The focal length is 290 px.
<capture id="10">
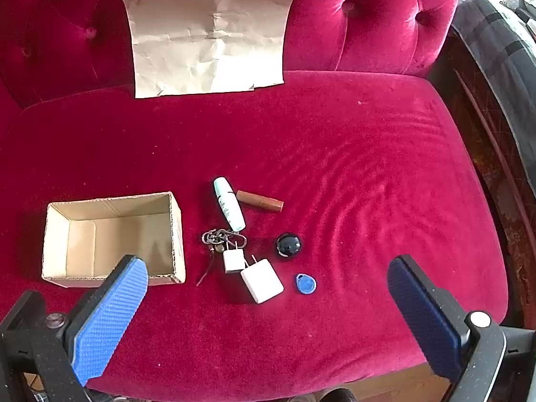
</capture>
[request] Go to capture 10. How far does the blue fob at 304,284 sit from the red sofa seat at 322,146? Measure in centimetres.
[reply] 24.0cm
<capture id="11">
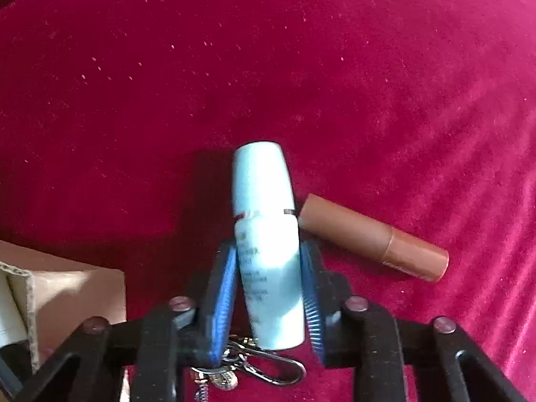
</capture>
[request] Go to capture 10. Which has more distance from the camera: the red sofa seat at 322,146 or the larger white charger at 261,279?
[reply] the red sofa seat
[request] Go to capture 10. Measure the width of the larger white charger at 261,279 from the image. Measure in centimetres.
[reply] 4.5cm
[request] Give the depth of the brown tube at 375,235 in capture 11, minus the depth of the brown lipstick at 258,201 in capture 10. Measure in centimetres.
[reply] -33.3cm
